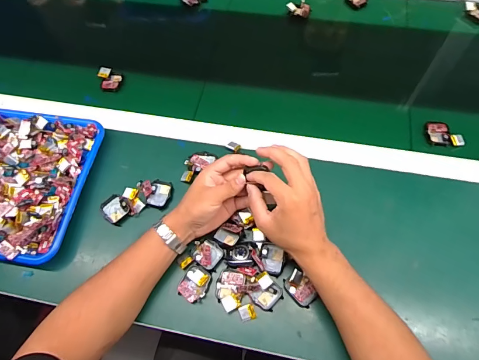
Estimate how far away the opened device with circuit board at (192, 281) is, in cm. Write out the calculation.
Opposite edges: (203, 269), (186, 299)
True size ≈ 5.0 cm
Size in the image = √((203 - 186)² + (299 - 269)²) = 34 px
Focal length ≈ 330 px
Depth = focal length · true size / size in the image = 330 · 5.0 / 34 = 48.5 cm
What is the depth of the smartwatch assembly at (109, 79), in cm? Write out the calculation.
Opposite edges: (97, 76), (124, 76)
True size ≈ 5.3 cm
Size in the image = 124 - 97 = 27 px
Depth = focal length · true size / size in the image = 330 · 5.3 / 27 = 64.8 cm
